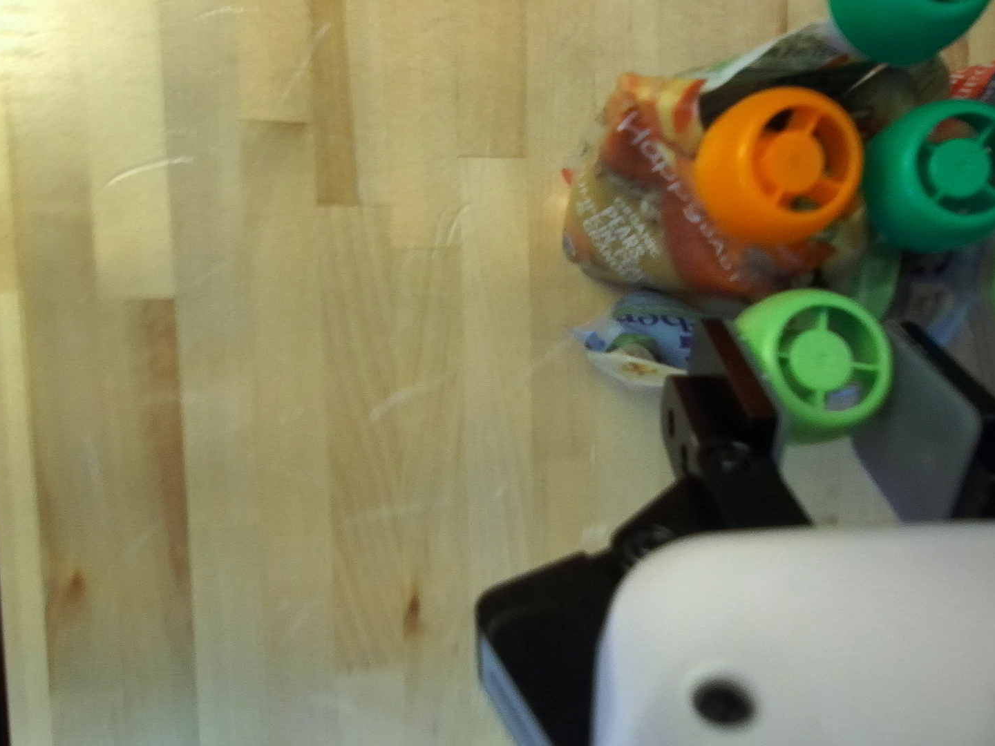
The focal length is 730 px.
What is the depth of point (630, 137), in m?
0.202
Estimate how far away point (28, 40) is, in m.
0.271
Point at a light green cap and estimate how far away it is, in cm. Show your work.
Pixel: (819, 362)
Edge pixels: (789, 290), (856, 425)
Size in the image = √((856 − 789)² + (425 − 290)²) = 151 px
Real size ≈ 3.1 cm
Distance = focal length × real size ÷ size in the image = 730 × 3.1 ÷ 151 = 15.0 cm
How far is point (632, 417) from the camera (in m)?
0.316
